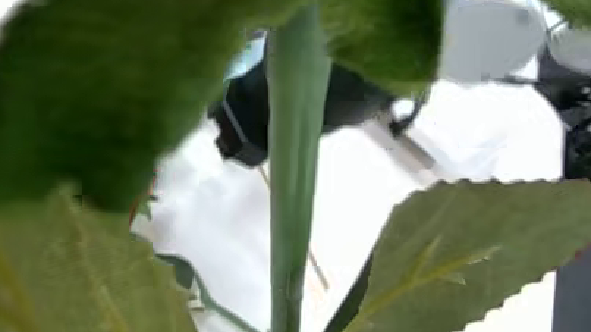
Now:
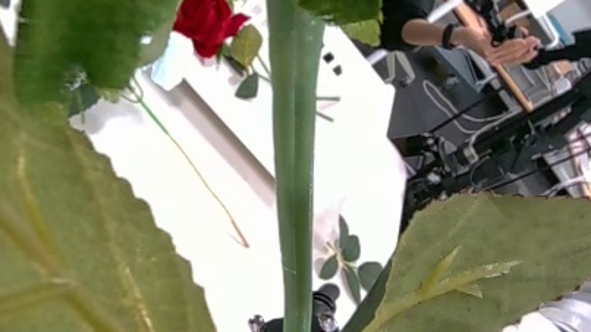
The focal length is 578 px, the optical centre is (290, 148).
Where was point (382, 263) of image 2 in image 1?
hidden
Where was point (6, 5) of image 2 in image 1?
hidden
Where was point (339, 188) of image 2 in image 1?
[488, 150]
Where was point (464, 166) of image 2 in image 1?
out of view
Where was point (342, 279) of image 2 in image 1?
hidden
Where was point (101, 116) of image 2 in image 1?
hidden
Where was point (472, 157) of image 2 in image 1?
out of view
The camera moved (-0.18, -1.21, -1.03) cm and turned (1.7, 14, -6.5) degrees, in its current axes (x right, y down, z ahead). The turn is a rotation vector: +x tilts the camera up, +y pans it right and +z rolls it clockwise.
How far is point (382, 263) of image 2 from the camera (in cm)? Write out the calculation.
Match in image 1: hidden, so can't triangulate
Depth ≈ 84.2 cm
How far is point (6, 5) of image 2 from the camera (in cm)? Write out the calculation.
Match in image 1: hidden, so can't triangulate
Depth ≈ 54.4 cm
